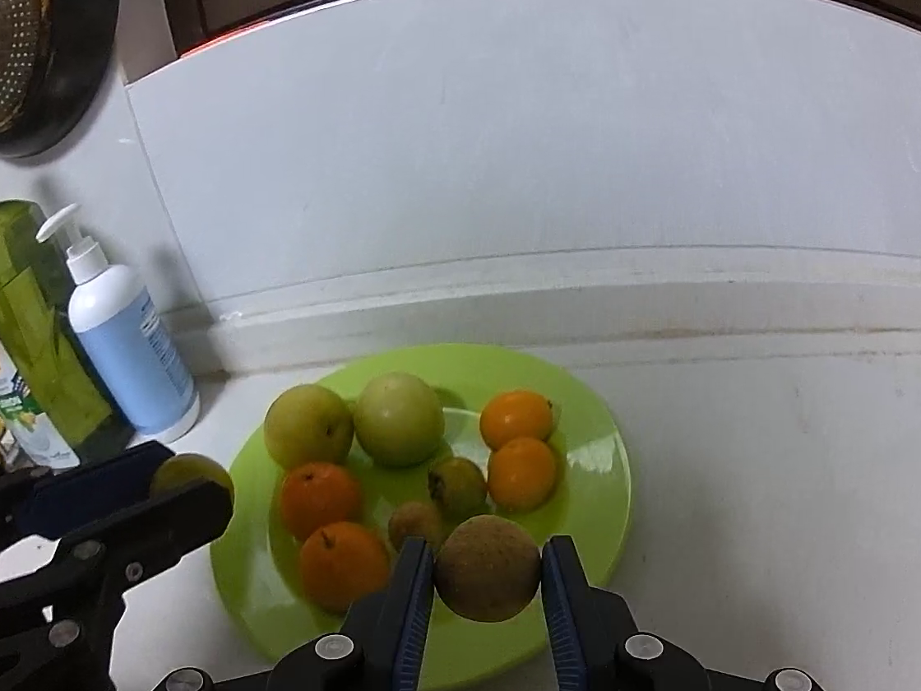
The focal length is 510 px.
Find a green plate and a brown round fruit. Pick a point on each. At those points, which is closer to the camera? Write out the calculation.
Green plate: pixel (253, 559), depth ~ 23.0 cm
Brown round fruit: pixel (486, 567), depth ~ 11.1 cm
Depths: 11.1 < 23.0
Closer to the camera: brown round fruit
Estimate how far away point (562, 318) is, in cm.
34.1
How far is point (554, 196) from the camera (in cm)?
29.7
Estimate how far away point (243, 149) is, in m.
0.27
